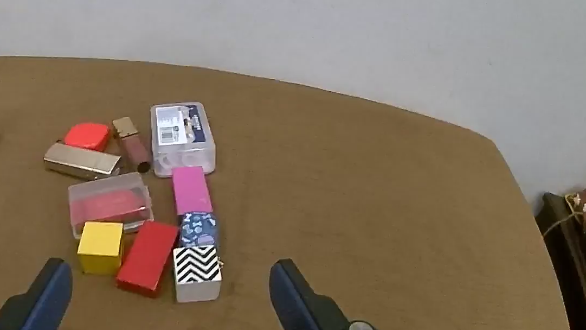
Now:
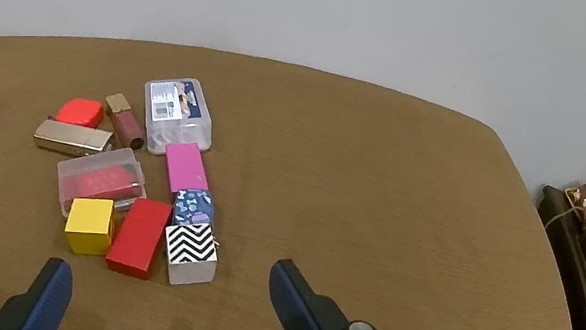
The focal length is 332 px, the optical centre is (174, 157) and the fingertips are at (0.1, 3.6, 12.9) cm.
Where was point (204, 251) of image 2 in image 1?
[210, 271]
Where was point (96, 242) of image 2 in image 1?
[107, 263]
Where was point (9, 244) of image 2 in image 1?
[22, 265]
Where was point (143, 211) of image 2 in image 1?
[151, 233]
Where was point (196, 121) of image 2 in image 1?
[201, 146]
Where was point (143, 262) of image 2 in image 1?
[152, 282]
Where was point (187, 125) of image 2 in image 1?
[192, 149]
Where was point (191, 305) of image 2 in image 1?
[196, 321]
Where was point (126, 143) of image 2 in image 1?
[134, 166]
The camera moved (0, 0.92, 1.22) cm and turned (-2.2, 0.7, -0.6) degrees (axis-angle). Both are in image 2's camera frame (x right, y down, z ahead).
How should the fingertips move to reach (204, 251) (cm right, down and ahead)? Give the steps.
Match in image 1: (210, 271)
Lens distortion: small
Corrected for the turn = (210, 271) rotated by (2.2, -0.7, 0.6) degrees = (204, 257)
Disparity in y = 257 - 251 = 6 px, too small to triangulate
Estimated depth ≈ 19.8 cm
Right of the camera ≈ 1.9 cm
Down from the camera ≈ 5.8 cm
Offset = (right, down, depth) - fingertips = (1.9, 5.8, 19.8) - (0.1, 3.6, 12.9) = (1.8, 2.2, 6.9) cm
Would closing now pinch that exact spot? no
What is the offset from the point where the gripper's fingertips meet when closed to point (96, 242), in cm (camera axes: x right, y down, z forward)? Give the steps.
Match in image 1: (107, 263)
Lens distortion: small
Corrected for the turn = (107, 263) rotated by (2.2, -0.7, 0.6) degrees = (103, 249)
Disparity in x = 103 - 96 = 7 px, too small to triangulate
Estimated depth ≈ 20.9 cm
Right of the camera ≈ -5.1 cm
Down from the camera ≈ 5.6 cm
Offset = (right, down, depth) - fingertips = (-5.1, 5.6, 20.9) - (0.1, 3.6, 12.9) = (-5.2, 2.0, 8.0) cm
Would closing now pinch that exact spot? no
